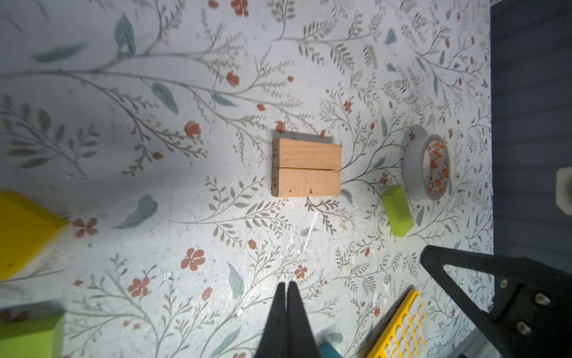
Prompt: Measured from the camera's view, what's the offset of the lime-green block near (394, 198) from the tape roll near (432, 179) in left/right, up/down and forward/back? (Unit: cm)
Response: 10.1 cm left, 2.2 cm down, 7.1 cm back

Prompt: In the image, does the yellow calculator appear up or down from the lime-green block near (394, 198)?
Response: down

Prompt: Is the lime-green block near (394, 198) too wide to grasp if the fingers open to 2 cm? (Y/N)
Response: Y

